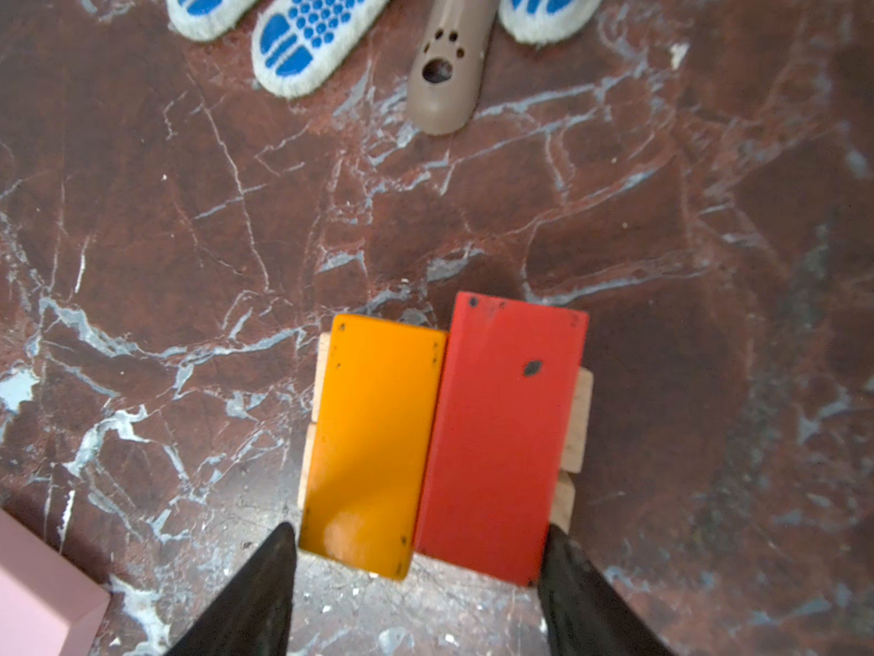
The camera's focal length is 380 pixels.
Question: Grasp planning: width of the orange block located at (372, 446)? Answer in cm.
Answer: 3.0

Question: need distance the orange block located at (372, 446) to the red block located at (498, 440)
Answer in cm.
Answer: 3.0

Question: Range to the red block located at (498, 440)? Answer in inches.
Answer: 3.4

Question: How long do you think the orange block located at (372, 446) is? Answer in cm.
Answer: 5.7

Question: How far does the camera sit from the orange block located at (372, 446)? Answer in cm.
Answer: 9.2

